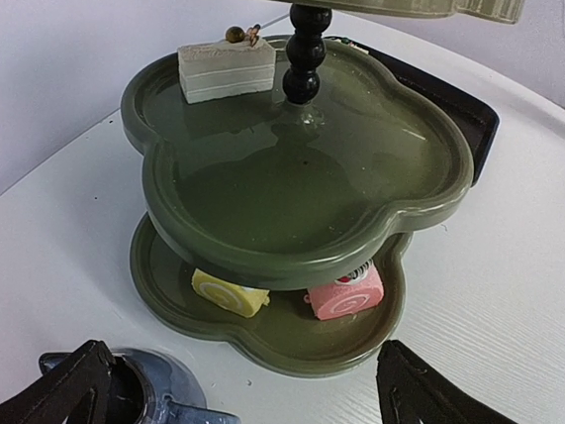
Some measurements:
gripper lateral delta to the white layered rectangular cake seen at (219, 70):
left by 1.9 cm
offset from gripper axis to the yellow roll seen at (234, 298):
left by 0.9 cm; down by 9.0 cm
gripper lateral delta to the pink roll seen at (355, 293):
right by 8.1 cm
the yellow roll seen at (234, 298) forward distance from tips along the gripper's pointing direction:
12.5 cm
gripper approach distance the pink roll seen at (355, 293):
11.6 cm
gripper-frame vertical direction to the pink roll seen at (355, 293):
down
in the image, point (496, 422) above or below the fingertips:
below
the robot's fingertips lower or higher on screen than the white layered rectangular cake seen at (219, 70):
lower
